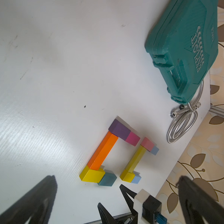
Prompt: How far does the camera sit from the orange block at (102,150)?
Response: Roughly 28.4 cm.

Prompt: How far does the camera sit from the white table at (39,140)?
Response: Roughly 20.6 cm.

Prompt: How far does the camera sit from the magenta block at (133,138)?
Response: Roughly 33.5 cm.

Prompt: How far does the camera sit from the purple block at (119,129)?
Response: Roughly 28.9 cm.

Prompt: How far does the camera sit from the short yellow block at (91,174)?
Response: Roughly 29.1 cm.

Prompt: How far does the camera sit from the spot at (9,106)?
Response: Roughly 16.6 cm.

